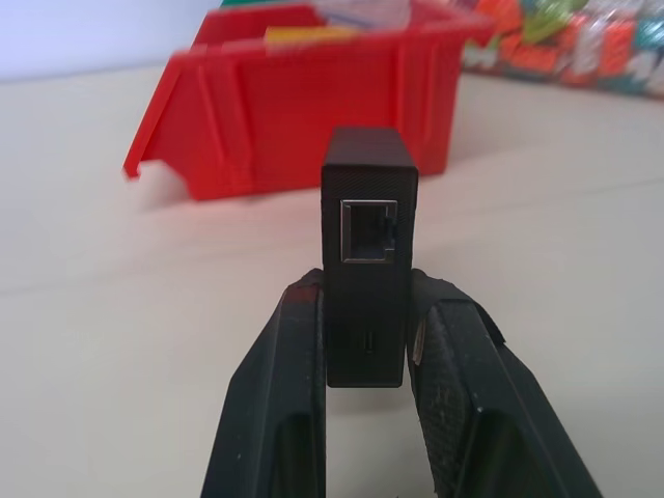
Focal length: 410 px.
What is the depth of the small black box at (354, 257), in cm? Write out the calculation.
Actual size ≈ 1.8 cm
Opposite edges: (323, 257), (411, 257)
Size in pixels = 411 − 323 = 88 px
Depth = focal length × actual size ÷ size in pixels = 410 × 1.8 ÷ 88 = 8.4 cm
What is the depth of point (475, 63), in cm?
35.7
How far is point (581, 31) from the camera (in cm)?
29.4
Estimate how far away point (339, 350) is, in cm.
9.0
